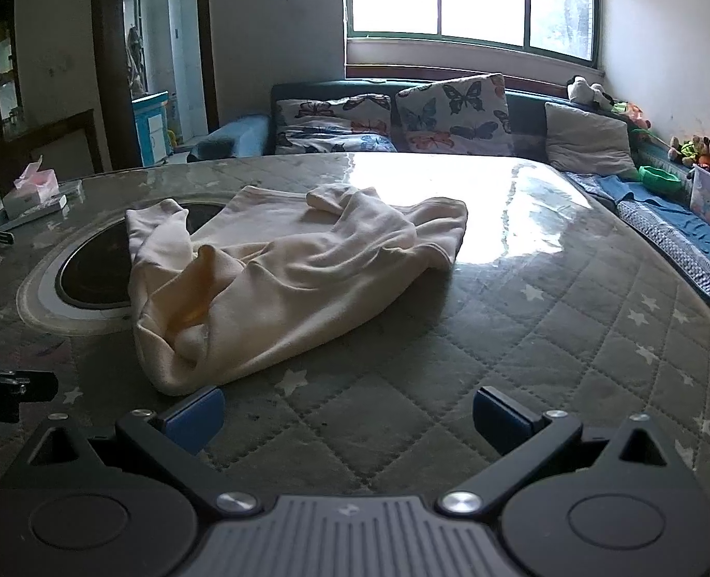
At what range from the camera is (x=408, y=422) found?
0.646 feet

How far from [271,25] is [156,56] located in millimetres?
2680

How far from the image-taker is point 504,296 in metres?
0.292

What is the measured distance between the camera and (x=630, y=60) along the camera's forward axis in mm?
1888

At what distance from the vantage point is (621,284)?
0.304m

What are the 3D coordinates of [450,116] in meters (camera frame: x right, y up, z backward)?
(0.507, 0.910, -1.834)

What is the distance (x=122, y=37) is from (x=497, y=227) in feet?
9.321

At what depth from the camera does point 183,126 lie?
4.016 meters

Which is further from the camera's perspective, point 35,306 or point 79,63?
point 79,63

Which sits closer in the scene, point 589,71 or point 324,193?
point 324,193

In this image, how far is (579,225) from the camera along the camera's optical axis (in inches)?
16.25

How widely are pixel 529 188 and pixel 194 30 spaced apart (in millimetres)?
4662

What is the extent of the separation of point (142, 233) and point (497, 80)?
2009 mm

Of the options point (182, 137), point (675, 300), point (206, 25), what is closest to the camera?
point (675, 300)

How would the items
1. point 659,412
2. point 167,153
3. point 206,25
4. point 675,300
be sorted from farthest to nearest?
1. point 167,153
2. point 206,25
3. point 675,300
4. point 659,412

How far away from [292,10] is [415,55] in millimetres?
1005

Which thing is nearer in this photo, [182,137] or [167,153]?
[167,153]

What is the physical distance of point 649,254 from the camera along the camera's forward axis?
0.357m

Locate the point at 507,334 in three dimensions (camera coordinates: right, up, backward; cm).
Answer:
(10.8, -3.2, -25.4)

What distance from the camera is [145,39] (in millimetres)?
3174

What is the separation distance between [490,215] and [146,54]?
4.628m

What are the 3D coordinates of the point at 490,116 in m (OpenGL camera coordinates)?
(0.728, 0.929, -1.825)

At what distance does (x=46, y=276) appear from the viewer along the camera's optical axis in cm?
33.7
